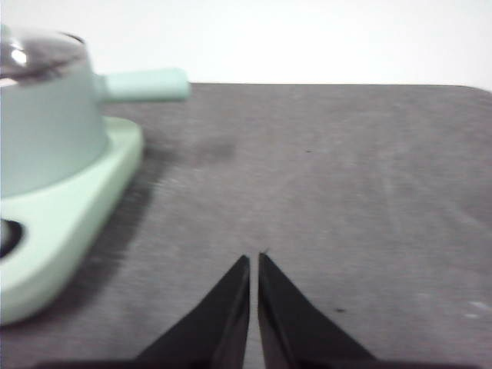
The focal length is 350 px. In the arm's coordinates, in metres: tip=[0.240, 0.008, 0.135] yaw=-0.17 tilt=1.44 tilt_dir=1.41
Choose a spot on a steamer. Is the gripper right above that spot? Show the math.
Steamer: pixel (43, 115)
Where the gripper would land: below the picture
Error right in the picture ~ -0.156 m
Error up in the picture ~ 0.156 m
Picture right, in the arm's axes = (cos(yaw), sin(yaw)) = (cos(-0.17), sin(-0.17)) = (0.986, -0.169)
Picture up, in the arm's axes = (-sin(yaw), cos(yaw)) = (0.169, 0.986)
Move = error right * picture right + error up * picture up = -0.156 * (0.986, -0.169) + 0.156 * (0.169, 0.986) = (-0.127, 0.180) m
New position = tip + move = (0.240, 0.008) + (-0.127, 0.180) = (0.113, 0.188) m
Length of the move = sqrt((-0.127)**2 + 0.180**2) = 0.220 m
Lined up (within 0.02 m)? 0.220 >= 0.02, so no
